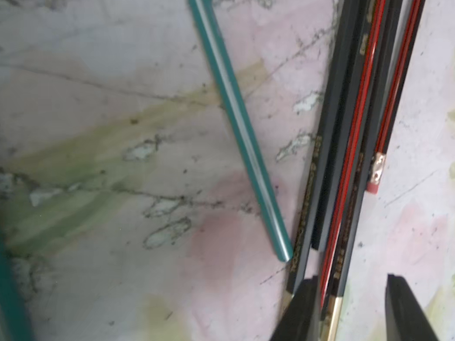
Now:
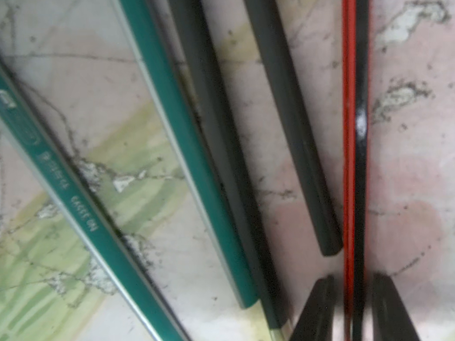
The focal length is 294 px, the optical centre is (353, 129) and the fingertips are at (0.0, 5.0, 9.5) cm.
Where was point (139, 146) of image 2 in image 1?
[84, 159]
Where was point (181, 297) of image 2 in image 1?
[64, 331]
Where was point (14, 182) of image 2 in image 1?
out of view
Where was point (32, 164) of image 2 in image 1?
out of view
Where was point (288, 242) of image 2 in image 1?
[208, 248]
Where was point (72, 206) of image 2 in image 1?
out of view
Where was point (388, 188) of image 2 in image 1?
[290, 199]
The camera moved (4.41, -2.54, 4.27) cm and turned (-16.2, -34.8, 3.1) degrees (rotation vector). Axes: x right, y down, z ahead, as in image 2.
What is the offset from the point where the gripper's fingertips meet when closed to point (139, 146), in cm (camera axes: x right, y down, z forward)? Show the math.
Match in image 1: (84, 159)
Lens distortion: small
Without the rotation = (84, 159) rotated by (16.2, 34.8, -3.1) degrees = (313, 83)
Shift in x = 313 - 139 = 174 px
Pixels from centre = 313 - 353 = -40 px
Depth = (focal length × move right - pixels from centre × move ahead) / shift = (294 × 4.41 - (-40) × 4.27) / 174 = (1296.54 - (-170.8)) / 174 = 1467.34 / 174 = 8.4 cm
Right of the camera = (x - centre x) × depth / focal length = (139 - 353) × 8.4 / 294 = -6.1 cm
Down from the camera = (y - centre y) × depth / focal length = (146 - 129) × 8.4 / 294 = 0.5 cm
From the fingertips = (right, down, depth) - fingertips = (-6.1, 0.5, 8.4) - (0.0, 5.0, 9.5) = (-6.1, -4.5, -1.1) cm
Is that point where the fingertips would close? no
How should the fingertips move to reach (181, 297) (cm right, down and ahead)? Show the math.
Match in image 1: (64, 331)
Lens distortion: small
Without the rotation = (64, 331) rotated by (16.2, 34.8, -3.1) degrees = (322, 197)
Shift in x = 322 - 181 = 141 px
Pixels from centre = 322 - 353 = -31 px
Depth = (focal length × move right - pixels from centre × move ahead) / shift = (294 × 4.41 - (-31) × 4.27) / 141 = (1296.54 - (-132.37)) / 141 = 1428.91 / 141 = 10.1 cm
Right of the camera ≈ -5.9 cm
Down from the camera ≈ 5.4 cm
From the fingertips = (right, down, depth) - fingertips = (-5.9, 5.4, 10.1) - (0.0, 5.0, 9.5) = (-5.9, 0.4, 0.6) cm
Is that point where the fingertips would close? no
